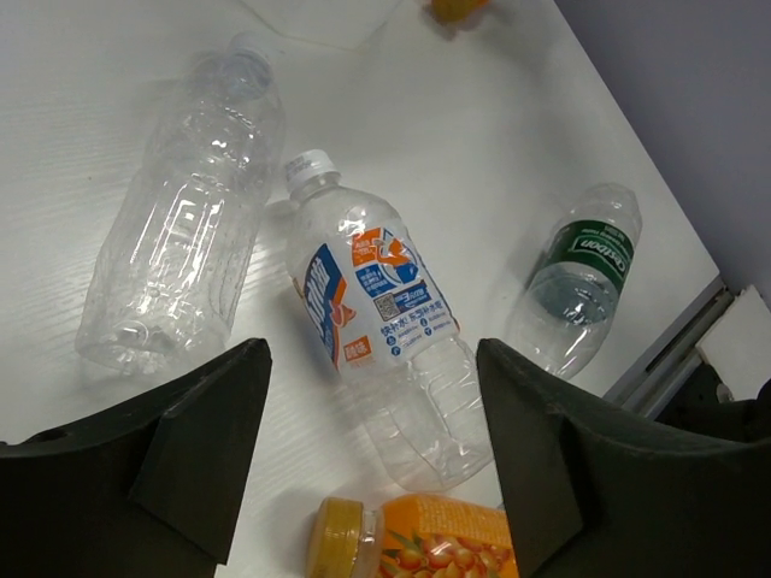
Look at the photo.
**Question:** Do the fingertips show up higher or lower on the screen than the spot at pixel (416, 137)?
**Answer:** lower

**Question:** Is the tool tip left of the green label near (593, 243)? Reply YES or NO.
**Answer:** YES

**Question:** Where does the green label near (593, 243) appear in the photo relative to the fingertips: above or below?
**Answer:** above

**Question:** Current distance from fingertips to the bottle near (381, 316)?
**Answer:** 8.2 cm

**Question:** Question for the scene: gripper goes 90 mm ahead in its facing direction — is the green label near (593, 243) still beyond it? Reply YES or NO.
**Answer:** YES

